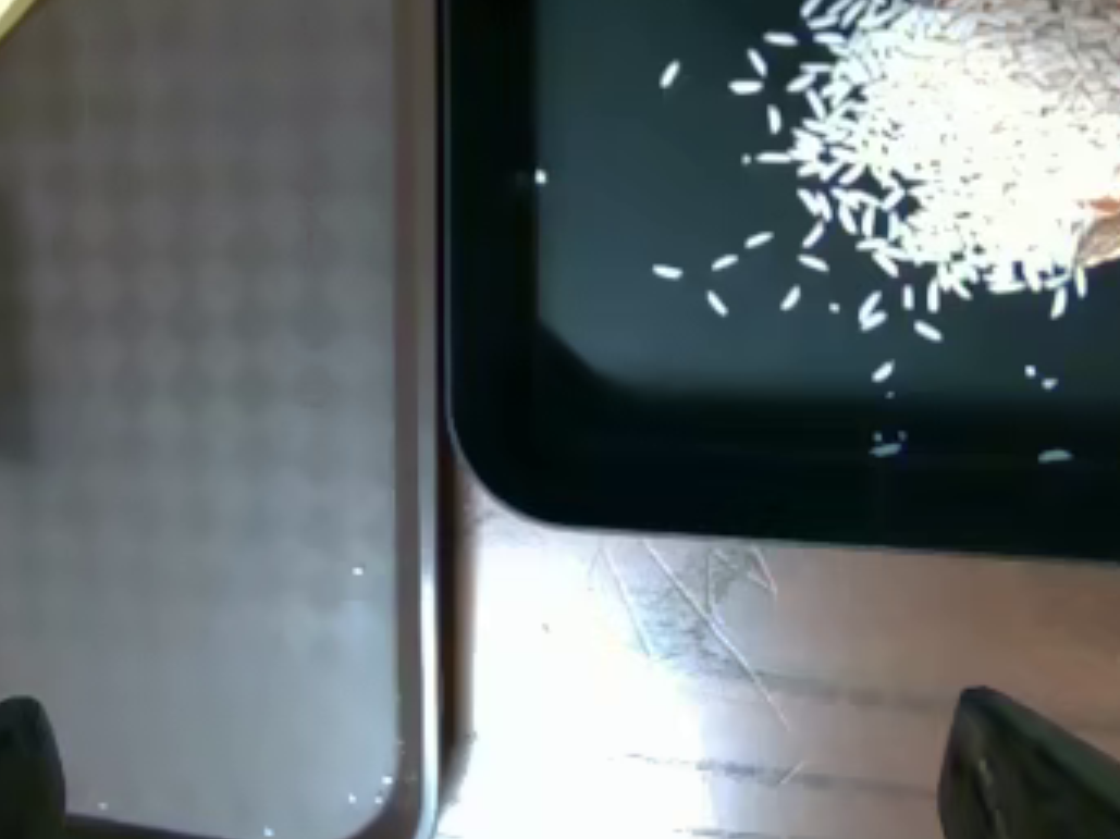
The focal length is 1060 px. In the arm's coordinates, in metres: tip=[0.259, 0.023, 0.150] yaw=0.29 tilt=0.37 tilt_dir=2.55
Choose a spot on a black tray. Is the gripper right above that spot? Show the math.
Black tray: at (661, 419)
Spot straight below the gripper: (646, 457)
Gap right in the picture ≈ 0.004 m
Gap up in the picture ≈ 0.008 m
Picture right, in the arm's axes = (cos(yaw), sin(yaw)) = (cos(0.29), sin(0.29)) = (0.958, 0.286)
Picture up, in the arm's axes = (-sin(yaw), cos(yaw)) = (-0.286, 0.958)
Move = gap right · picture right + gap up · picture up = 0.004 · (0.958, 0.286) + 0.008 · (-0.286, 0.958) = (0.002, 0.009) m
Goal = tip + move = (0.259, 0.023) + (0.002, 0.009) = (0.261, 0.032) m
Length of the move = √(0.002² + 0.009²) = 0.009 m
Lined up (within 0.02 m)? 0.009 < 0.02, so yes
